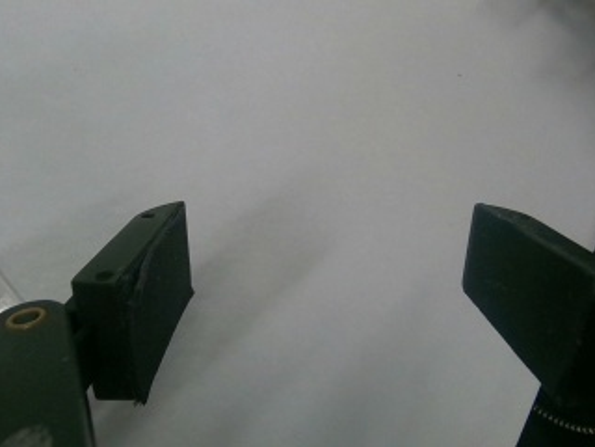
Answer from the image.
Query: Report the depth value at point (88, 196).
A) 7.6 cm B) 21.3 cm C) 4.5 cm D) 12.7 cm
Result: D) 12.7 cm
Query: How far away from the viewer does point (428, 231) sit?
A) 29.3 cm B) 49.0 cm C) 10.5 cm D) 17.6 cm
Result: D) 17.6 cm
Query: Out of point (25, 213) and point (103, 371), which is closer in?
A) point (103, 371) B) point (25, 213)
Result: A) point (103, 371)
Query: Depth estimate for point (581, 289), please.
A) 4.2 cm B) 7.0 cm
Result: B) 7.0 cm
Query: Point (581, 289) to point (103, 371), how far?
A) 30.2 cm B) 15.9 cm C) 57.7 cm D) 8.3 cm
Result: D) 8.3 cm
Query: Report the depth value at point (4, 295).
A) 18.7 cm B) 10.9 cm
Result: B) 10.9 cm
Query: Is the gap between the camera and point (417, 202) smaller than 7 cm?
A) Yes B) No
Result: B) No
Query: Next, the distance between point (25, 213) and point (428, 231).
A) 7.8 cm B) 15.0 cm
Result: B) 15.0 cm
